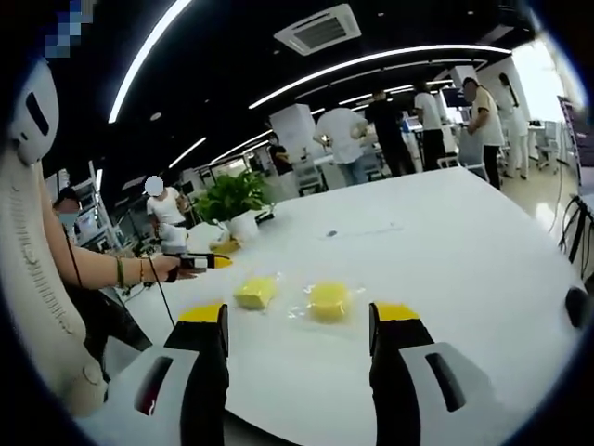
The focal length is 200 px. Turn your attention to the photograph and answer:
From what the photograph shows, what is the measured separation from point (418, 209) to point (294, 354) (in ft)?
1.952

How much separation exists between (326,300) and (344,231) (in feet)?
1.149

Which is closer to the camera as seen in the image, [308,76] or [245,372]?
[245,372]

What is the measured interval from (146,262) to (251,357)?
12.90 inches

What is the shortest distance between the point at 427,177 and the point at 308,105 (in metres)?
6.028

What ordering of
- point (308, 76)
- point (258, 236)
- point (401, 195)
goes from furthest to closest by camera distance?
point (308, 76) > point (258, 236) > point (401, 195)

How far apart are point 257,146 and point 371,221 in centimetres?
522.2

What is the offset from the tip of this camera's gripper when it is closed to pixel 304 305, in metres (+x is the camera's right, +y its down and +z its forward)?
(0.003, 0.133, 0.274)

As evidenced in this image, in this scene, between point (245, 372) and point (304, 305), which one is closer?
point (245, 372)

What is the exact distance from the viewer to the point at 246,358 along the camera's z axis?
0.981 ft

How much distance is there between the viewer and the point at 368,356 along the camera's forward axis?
0.769 feet

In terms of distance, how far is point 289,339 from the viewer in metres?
0.323

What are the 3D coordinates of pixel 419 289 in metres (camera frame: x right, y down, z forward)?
(0.236, 0.137, 0.313)

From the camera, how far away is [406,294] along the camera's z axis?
0.319m

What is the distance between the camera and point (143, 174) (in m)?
4.307

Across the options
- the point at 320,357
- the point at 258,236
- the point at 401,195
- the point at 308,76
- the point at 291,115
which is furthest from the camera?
the point at 291,115

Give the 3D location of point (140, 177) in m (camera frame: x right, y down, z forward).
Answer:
(-4.608, -1.212, 4.251)

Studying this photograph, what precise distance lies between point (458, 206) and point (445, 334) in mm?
484

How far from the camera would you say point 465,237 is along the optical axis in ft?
1.195

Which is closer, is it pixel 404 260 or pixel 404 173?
pixel 404 260

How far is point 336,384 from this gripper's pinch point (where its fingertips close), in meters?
0.207

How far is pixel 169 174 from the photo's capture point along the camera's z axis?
4.821 metres

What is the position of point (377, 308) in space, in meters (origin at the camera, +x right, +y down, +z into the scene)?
(0.044, 0.049, 0.095)

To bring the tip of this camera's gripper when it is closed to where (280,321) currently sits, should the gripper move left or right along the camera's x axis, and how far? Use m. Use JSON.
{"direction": "left", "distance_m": 0.049}

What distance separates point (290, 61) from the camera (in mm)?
2649

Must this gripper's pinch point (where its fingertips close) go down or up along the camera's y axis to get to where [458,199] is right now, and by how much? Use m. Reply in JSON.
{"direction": "up", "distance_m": 0.129}

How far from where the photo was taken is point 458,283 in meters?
0.268
